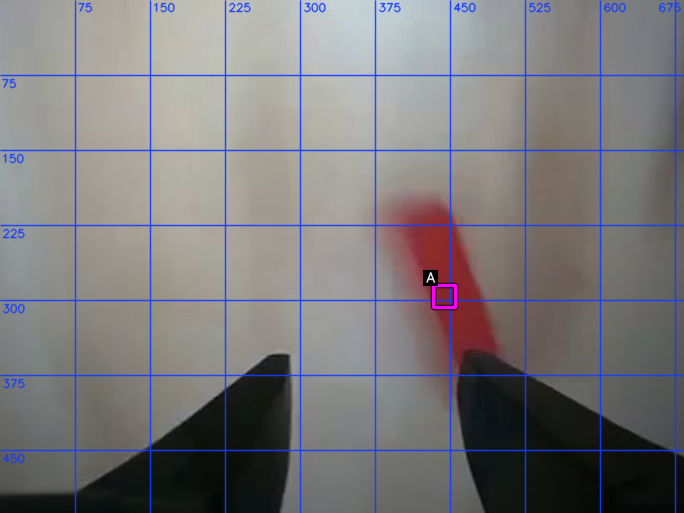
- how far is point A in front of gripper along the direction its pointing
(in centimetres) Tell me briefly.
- Estimated 9.0 centimeters.
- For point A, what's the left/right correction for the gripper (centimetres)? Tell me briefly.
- Roughly 3.4 centimeters right for point A.
